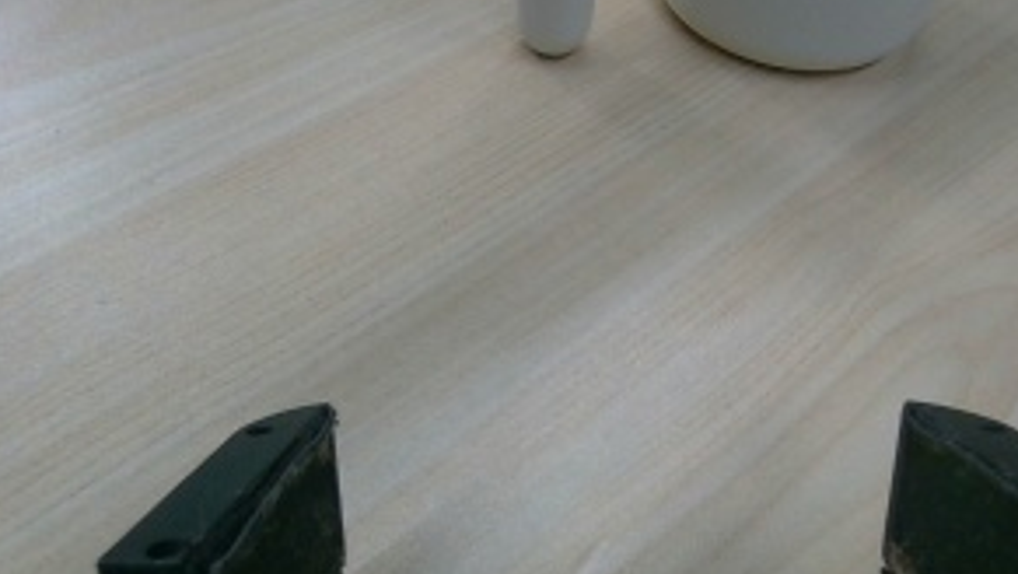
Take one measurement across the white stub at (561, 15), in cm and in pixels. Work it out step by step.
Real size: about 1.7 cm
Edges: (519, 15), (592, 15)
Apparent size = 592 - 519 = 73 px
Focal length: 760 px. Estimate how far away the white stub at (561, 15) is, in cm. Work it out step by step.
Depth = focal length * real size / apparent size = 760 * 1.7 / 73 = 17.7 cm
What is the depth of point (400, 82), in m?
0.17
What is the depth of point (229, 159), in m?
0.16
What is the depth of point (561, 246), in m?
0.15
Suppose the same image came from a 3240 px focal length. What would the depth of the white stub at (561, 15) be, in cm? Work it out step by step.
Depth = focal length * real size / apparent size = 3240 * 1.7 / 73 = 75.5 cm
